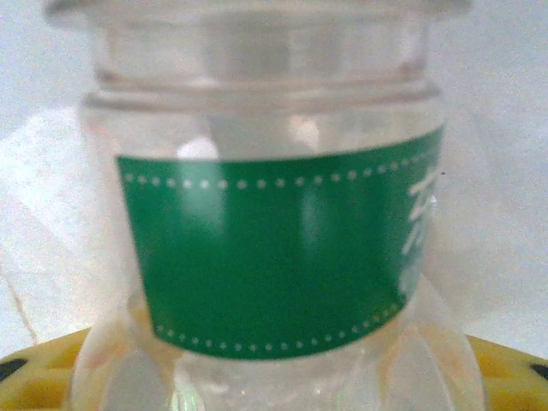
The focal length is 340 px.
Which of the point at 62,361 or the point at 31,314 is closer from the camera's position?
the point at 62,361

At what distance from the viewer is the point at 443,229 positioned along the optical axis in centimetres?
7.8

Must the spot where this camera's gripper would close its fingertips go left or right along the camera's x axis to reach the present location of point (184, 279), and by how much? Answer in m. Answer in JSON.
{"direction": "left", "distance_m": 0.023}

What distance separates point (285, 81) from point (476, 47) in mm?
38

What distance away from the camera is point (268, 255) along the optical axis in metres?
0.08

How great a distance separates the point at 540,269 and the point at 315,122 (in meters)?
0.07

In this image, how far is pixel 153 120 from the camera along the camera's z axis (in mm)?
77

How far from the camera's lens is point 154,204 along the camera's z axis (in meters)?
0.08

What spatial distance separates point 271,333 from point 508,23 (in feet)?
0.27

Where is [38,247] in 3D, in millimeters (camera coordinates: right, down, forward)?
(-58, 11, 83)

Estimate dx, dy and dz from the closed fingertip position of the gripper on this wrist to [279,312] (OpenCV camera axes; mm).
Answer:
(0, -7, -10)

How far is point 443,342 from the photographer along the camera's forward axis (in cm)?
7.5

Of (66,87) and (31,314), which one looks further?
(31,314)

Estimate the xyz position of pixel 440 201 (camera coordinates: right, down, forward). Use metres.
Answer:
(0.038, -0.001, 0.077)

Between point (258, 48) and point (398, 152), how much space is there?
0.04 metres

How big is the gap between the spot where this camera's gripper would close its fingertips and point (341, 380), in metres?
0.02

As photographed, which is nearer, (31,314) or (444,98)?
(444,98)

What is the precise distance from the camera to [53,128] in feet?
0.23

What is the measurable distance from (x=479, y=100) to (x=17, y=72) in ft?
0.30

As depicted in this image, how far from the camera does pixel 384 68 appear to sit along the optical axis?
76mm

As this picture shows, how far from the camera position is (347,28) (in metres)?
0.07

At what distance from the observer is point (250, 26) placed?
0.238 feet

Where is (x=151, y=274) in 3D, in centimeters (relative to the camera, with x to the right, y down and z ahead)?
(-3.1, 1.8, 8.5)
